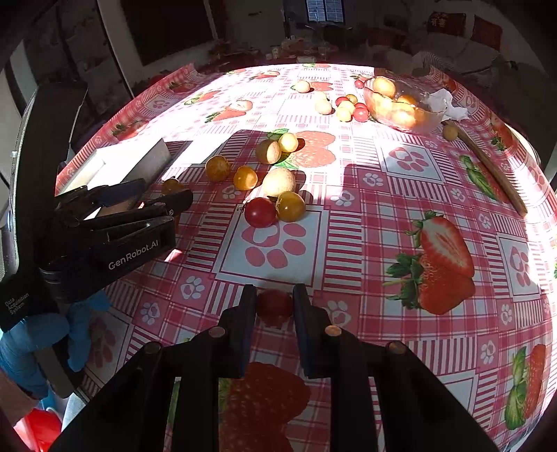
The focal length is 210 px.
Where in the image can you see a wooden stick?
(488,166)

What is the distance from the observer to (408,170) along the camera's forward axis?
177 mm

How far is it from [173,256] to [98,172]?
302 mm

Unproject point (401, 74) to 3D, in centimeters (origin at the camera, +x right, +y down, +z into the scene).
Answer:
(36.3, -46.1, 38.8)

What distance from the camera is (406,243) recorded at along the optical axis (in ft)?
0.44

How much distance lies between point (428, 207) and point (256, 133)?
209 millimetres

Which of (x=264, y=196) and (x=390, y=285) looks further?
(x=264, y=196)

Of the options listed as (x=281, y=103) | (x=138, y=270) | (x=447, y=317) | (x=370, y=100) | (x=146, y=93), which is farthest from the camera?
(x=146, y=93)

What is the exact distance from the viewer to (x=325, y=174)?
0.606 ft

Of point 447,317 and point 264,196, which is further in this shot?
point 264,196

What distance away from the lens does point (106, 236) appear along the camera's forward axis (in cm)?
8.5

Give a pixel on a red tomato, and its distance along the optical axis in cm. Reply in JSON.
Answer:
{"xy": [274, 305], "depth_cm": 11.2}

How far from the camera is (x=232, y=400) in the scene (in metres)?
0.10

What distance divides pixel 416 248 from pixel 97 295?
0.23 m

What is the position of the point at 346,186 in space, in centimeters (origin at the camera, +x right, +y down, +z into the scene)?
(6.3, -4.4, 17.3)

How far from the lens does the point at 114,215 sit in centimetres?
10.7

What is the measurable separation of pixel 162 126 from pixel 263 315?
0.40 meters

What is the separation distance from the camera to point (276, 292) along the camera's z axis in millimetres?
116

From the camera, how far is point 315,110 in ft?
0.88
